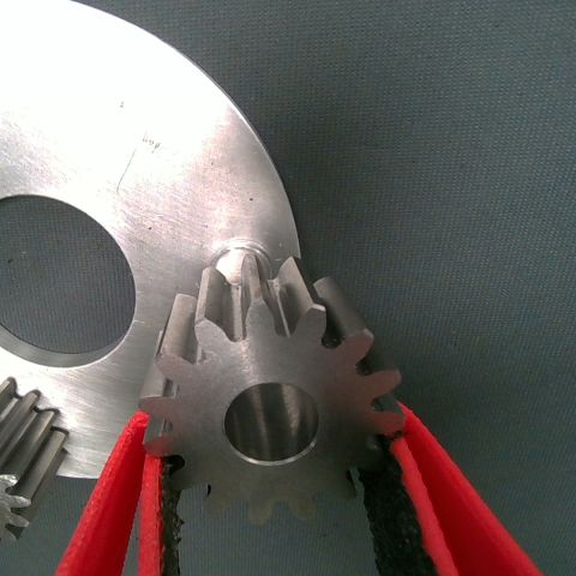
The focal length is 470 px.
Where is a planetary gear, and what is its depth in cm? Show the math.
Location: (312, 417)
Endpoints: (167, 321), (369, 466)
Apparent size = sqrt((369 - 167)^2 + (466 - 321)^2) = 249 px
Actual size ≈ 4.1 cm
Distance = focal length * actual size / apparent size = 470 * 4.1 / 249 = 7.7 cm
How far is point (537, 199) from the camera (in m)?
0.111
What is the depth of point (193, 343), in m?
0.074
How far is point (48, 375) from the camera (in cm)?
13.2
